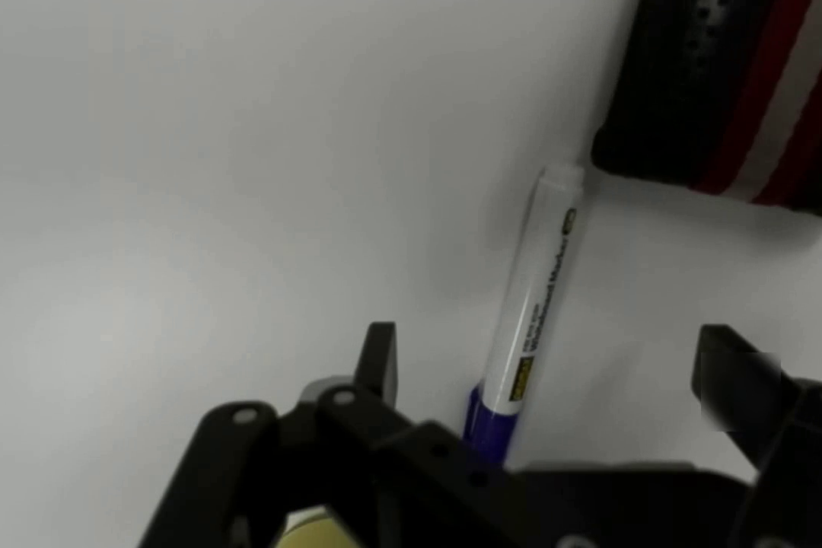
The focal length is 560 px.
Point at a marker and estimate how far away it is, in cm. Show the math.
Location: (529, 304)
Opposite edges: (502, 304), (547, 317)
Size in the image = √((547 − 502)² + (317 − 304)²) = 47 px
Physical size ≈ 1.7 cm
Distance = focal length × physical size / size in the image = 560 × 1.7 / 47 = 20.3 cm
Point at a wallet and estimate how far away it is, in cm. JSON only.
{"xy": [753, 98], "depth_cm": 15.2}
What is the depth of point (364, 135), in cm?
18.4
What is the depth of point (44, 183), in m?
0.193
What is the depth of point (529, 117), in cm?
18.1
